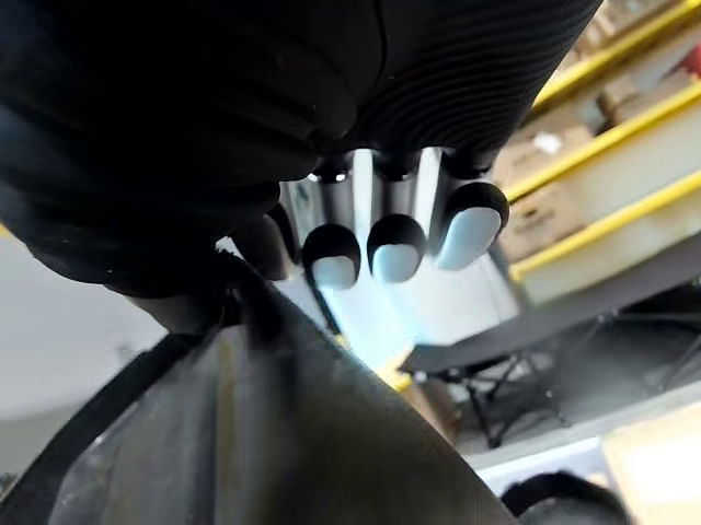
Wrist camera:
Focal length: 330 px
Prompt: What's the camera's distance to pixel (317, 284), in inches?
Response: Pixel (317, 284) sits about 4.7in away.

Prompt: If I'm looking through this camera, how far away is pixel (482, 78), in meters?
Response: Its depth is about 0.067m.

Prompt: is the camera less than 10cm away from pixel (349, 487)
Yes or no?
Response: yes

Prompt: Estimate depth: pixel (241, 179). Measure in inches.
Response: Estimated at 2.4in.

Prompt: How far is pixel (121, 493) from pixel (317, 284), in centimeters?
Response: Around 7.6cm.

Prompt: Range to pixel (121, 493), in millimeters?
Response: It's about 69mm away.

